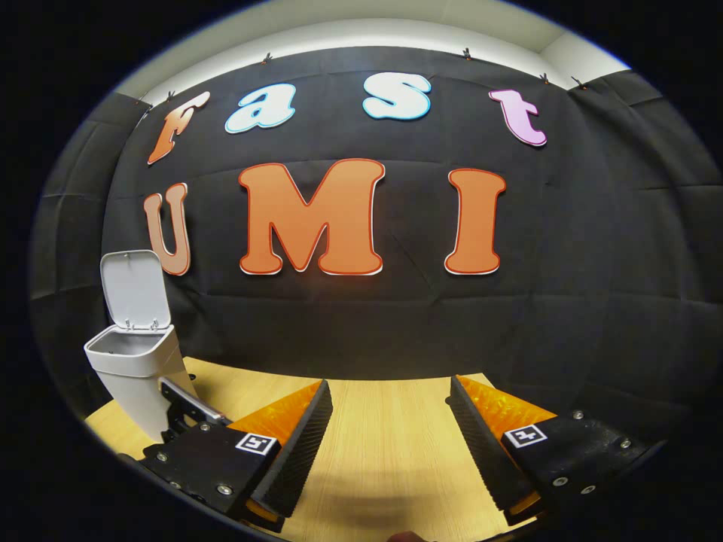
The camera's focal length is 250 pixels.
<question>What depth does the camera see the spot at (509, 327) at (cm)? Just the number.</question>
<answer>59.3</answer>
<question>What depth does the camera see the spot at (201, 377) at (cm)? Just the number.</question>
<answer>59.5</answer>
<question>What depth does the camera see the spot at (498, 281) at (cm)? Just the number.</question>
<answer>56.3</answer>
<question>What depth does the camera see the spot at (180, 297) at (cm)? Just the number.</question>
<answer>61.2</answer>
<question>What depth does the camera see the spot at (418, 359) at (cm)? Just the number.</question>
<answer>63.0</answer>
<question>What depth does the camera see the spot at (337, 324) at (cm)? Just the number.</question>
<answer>60.7</answer>
